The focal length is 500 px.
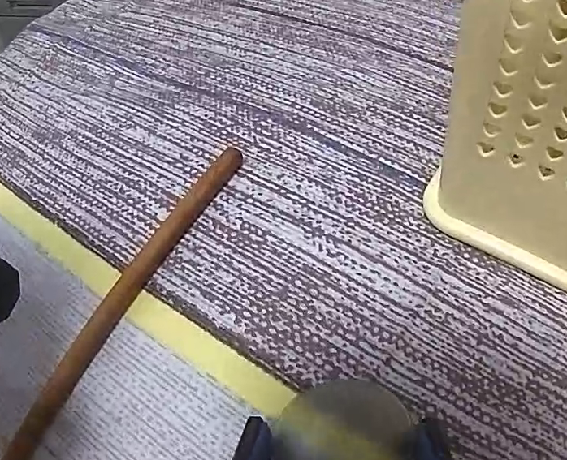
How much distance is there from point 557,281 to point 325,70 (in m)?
0.13

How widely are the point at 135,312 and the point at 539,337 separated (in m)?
0.12

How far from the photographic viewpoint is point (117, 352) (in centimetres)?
14.1

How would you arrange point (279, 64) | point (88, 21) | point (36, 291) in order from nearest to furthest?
point (36, 291)
point (279, 64)
point (88, 21)

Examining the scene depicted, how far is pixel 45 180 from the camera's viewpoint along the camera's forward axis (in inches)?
7.58

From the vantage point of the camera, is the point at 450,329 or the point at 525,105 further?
the point at 450,329

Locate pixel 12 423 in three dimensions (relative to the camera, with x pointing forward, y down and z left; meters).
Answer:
(0.130, 0.055, 0.086)

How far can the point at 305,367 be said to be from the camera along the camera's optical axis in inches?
5.26

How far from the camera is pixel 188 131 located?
0.652ft

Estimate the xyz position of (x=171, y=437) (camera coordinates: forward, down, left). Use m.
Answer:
(0.124, 0.055, 0.031)

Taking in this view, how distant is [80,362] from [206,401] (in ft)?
0.14

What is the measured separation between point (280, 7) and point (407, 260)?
0.585ft

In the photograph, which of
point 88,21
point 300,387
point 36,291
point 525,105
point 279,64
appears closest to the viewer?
point 525,105

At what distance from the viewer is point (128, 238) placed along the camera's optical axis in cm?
16.8

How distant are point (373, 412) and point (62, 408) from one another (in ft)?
0.30

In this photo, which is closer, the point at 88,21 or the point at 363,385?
the point at 363,385

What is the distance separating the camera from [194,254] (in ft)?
0.53

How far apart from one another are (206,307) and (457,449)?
83 mm

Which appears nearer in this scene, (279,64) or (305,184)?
(305,184)

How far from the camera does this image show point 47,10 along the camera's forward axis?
76.9cm

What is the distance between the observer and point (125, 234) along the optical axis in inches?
6.67

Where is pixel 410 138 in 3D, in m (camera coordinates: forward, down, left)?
(0.186, -0.036, -0.048)

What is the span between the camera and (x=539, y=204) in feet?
0.42
